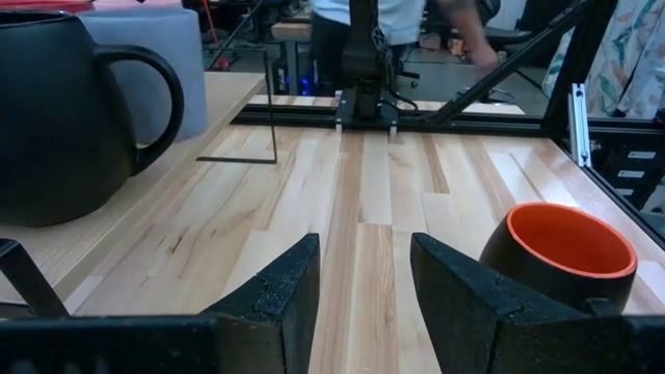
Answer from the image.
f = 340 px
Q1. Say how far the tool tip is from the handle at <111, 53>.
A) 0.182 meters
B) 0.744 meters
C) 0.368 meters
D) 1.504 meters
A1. A) 0.182 meters

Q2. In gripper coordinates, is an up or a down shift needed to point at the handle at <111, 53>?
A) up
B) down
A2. A) up

